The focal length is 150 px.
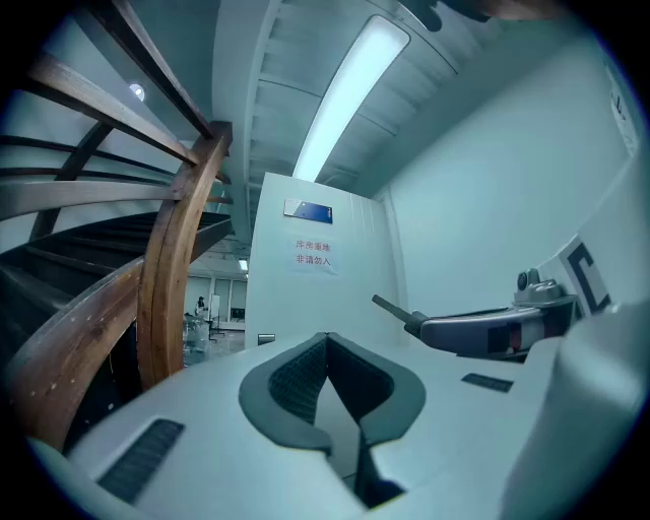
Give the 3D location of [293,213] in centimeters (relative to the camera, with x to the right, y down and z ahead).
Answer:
(-17.6, -24.9, 80.1)

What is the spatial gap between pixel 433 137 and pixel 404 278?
95.6cm

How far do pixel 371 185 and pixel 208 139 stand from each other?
4.202ft

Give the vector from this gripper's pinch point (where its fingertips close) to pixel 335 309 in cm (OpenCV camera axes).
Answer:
(4.3, 20.0, 65.0)

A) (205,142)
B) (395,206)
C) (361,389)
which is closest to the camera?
(361,389)

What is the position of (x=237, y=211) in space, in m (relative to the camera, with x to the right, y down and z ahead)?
(-1.108, -0.602, 1.722)

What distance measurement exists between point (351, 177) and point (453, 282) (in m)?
1.371

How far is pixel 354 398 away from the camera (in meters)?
0.072

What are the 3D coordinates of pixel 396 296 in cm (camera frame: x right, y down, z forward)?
(46.6, 24.0, 94.0)

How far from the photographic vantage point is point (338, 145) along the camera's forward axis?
117.2 centimetres

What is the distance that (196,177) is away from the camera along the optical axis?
56.1 cm

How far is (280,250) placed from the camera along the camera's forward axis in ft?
2.389

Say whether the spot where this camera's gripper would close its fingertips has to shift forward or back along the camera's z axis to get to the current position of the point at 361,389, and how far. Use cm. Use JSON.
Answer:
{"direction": "back", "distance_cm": 4.0}

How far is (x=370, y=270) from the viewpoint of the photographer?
908mm

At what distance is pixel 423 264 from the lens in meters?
0.805

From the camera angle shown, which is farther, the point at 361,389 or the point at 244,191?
the point at 244,191

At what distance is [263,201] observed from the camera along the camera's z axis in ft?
2.477

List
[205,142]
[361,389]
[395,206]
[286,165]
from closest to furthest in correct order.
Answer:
[361,389], [205,142], [395,206], [286,165]

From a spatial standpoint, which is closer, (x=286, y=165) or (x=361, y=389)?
(x=361, y=389)

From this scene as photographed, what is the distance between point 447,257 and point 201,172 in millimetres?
1319

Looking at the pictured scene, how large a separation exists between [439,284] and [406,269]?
9.22 inches

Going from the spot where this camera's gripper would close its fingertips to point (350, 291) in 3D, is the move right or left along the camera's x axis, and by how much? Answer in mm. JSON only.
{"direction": "right", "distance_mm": 130}

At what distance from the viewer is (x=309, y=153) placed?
36.50 inches

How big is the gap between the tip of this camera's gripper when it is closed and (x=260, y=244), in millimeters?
680

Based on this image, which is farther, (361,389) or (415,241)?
(415,241)

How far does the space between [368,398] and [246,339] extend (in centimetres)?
67.2

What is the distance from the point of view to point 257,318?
0.609 metres
